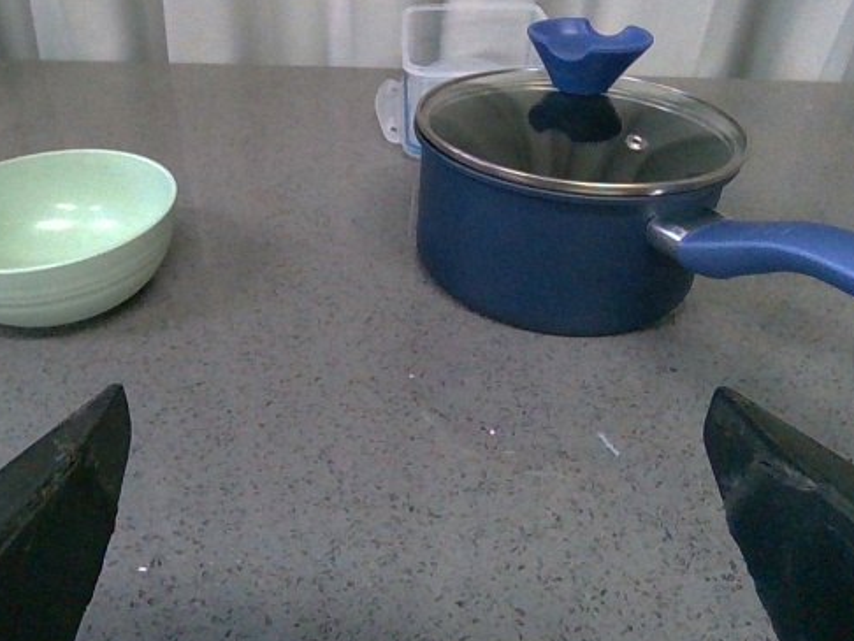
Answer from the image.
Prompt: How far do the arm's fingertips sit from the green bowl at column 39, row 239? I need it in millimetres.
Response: 376

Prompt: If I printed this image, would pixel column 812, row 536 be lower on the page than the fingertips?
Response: yes

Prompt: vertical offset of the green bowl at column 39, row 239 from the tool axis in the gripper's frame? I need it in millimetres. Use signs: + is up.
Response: -138

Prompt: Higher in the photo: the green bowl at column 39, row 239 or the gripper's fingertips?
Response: the green bowl at column 39, row 239

